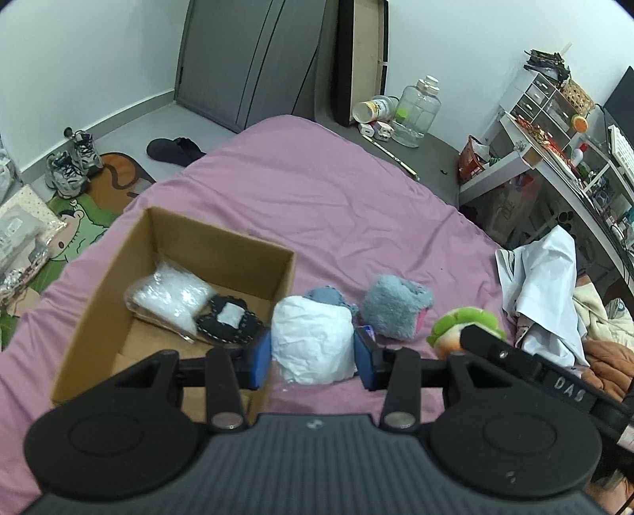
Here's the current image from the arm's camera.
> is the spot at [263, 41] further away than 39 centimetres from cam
Yep.
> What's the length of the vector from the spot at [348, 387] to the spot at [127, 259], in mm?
That's roughly 258 millimetres.
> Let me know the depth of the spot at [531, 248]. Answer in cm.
About 51.7 centimetres.
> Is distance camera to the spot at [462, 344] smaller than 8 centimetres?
Nope.
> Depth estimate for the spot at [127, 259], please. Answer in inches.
The camera is 9.0 inches from the spot at [127, 259].
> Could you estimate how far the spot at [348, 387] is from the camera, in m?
Maybe 0.301 metres.
